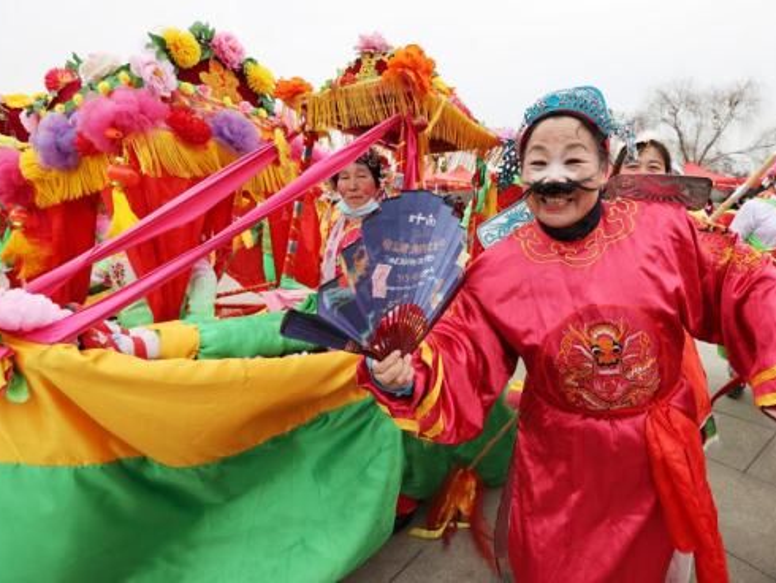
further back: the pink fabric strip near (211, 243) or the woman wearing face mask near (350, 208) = woman wearing face mask
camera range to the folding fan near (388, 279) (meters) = 1.02
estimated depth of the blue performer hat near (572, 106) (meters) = 1.32
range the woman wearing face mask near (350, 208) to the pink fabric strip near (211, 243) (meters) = 1.25
